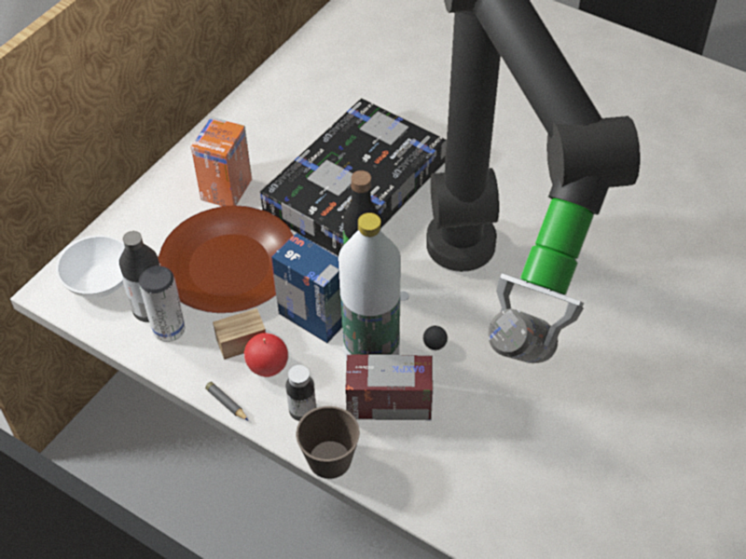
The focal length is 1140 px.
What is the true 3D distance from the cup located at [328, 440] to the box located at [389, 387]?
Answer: around 0.13 m
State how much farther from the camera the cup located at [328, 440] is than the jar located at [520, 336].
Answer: around 0.28 m
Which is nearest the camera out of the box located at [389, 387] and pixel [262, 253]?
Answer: the box located at [389, 387]
